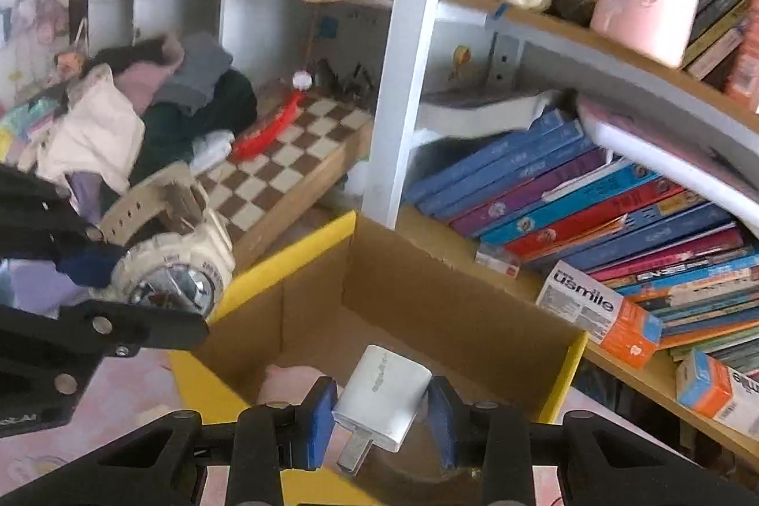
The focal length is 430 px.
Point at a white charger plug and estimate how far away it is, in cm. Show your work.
Position in the image: (382, 395)
Edge pixels: (340, 397), (408, 430)
Size in the image = √((408 − 340)² + (430 − 397)²) = 76 px
Actual size ≈ 2.4 cm
Distance from the camera = focal length × actual size / size in the image = 430 × 2.4 / 76 = 13.6 cm
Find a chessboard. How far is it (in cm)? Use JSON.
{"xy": [260, 195], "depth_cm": 46.8}
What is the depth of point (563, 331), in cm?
32.6
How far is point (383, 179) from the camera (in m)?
0.473
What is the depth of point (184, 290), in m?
0.152
